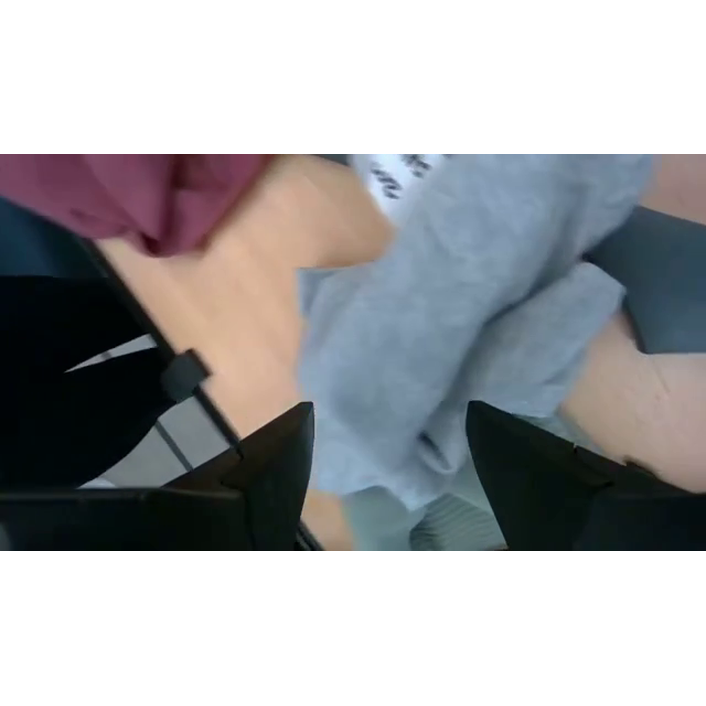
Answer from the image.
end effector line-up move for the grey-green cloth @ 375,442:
Left: 2 mm, down: 28 mm
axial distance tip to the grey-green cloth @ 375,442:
27 mm
